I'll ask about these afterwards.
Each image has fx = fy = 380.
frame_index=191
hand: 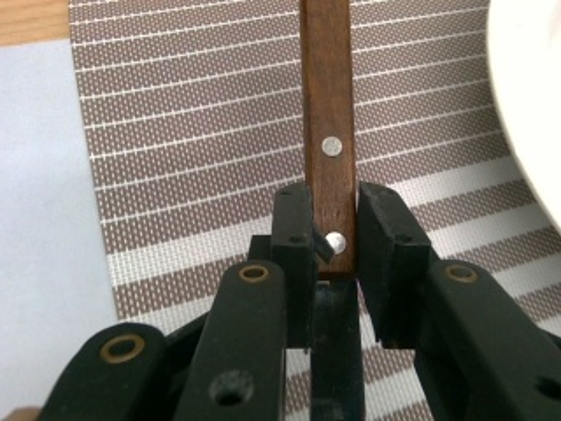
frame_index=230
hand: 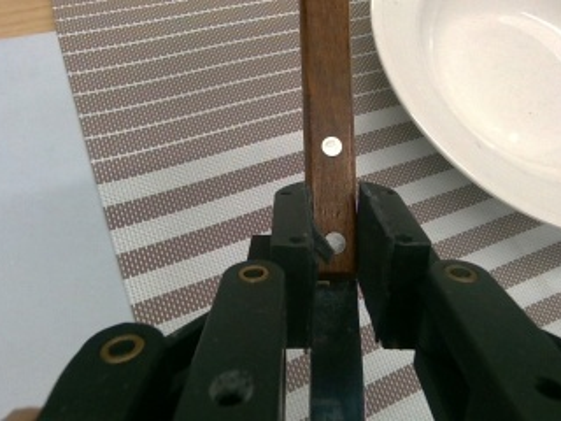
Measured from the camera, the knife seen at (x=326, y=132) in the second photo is 3.9in away.
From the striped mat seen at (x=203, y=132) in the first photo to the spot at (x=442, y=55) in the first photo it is 4.6in.
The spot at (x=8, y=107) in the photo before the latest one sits 5.8in from the camera.
